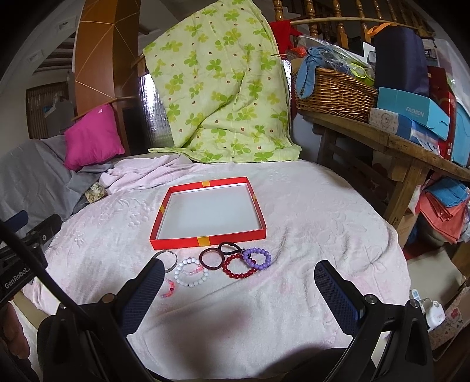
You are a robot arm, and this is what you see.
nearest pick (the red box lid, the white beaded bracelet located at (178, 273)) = the white beaded bracelet
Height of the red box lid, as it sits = 2.5 cm
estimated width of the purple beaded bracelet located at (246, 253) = 5.7 cm
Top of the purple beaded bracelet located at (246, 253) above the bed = 1.7 cm
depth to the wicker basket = 58.6 cm
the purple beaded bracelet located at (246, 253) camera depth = 35.4 cm
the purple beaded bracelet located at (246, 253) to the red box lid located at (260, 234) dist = 5.9 cm
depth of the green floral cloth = 83.6 cm
